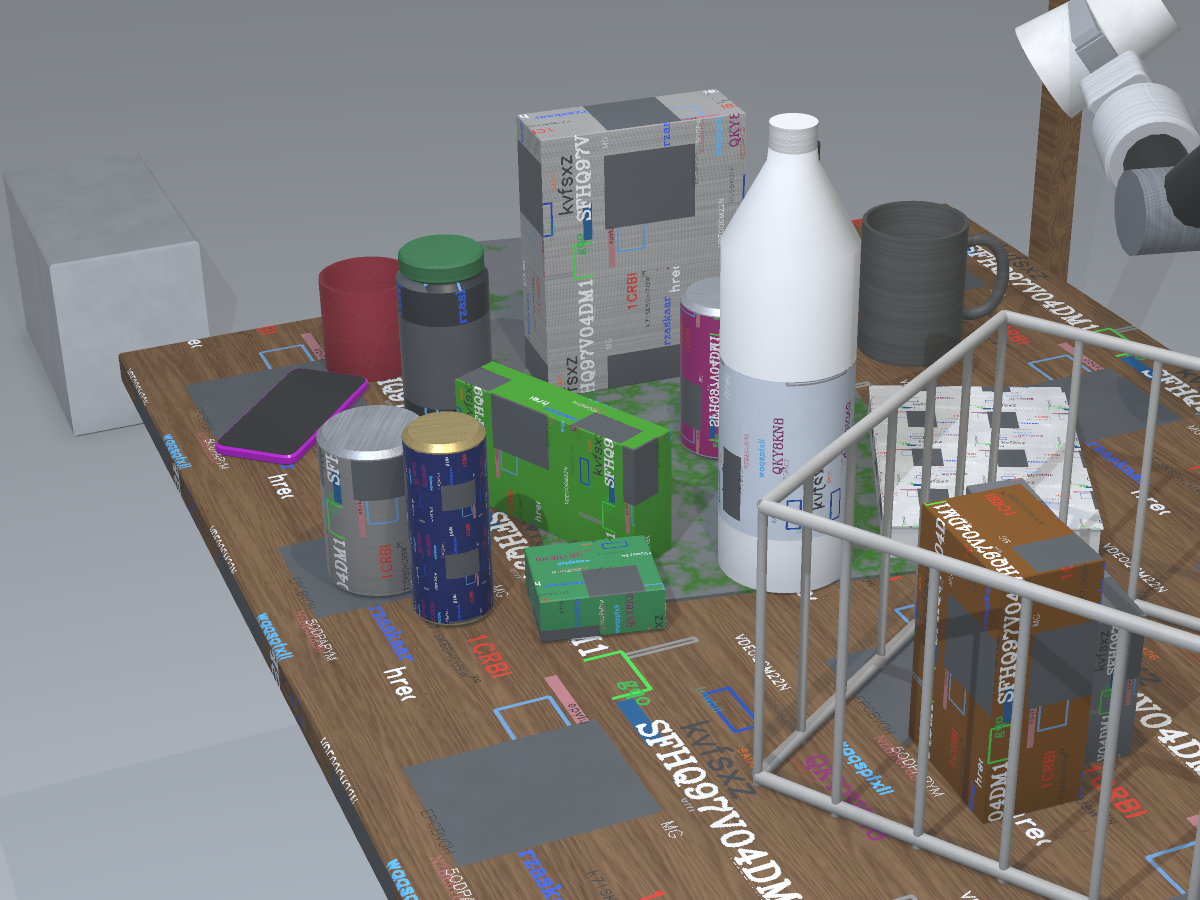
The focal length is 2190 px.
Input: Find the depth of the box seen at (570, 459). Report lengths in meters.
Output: About 1.47 metres from the camera.
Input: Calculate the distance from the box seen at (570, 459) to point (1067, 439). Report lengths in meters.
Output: I get 0.33 metres.
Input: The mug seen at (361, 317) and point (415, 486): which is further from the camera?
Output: The mug seen at (361, 317), by depth.
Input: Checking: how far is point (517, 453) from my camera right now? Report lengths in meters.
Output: It's roughly 1.51 metres from the lens.
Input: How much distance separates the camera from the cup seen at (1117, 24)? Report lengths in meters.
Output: About 1.72 metres from the camera.
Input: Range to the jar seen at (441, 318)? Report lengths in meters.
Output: The jar seen at (441, 318) sits about 1.61 metres away.
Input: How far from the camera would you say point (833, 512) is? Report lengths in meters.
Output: 1.43 metres or so.
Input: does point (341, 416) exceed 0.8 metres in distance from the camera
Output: Yes.
